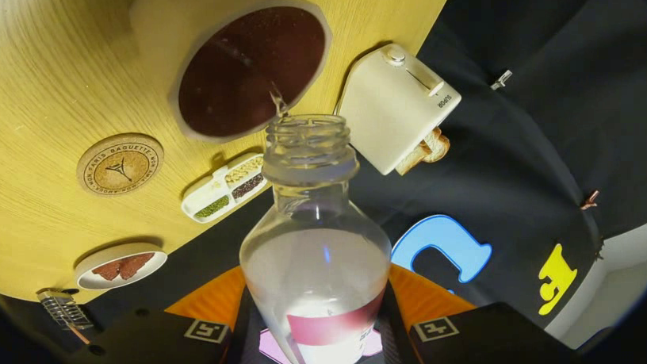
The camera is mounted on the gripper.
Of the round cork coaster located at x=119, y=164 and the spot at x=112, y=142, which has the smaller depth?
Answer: That's the spot at x=112, y=142.
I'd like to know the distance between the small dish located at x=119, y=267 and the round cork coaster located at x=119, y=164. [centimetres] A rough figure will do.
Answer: approx 30 centimetres
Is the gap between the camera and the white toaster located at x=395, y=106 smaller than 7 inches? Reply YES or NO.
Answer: NO
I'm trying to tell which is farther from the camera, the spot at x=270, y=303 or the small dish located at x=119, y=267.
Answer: That would be the small dish located at x=119, y=267.
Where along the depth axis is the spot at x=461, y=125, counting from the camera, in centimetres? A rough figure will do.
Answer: Depth: 76 centimetres.
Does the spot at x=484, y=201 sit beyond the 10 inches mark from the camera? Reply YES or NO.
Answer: YES
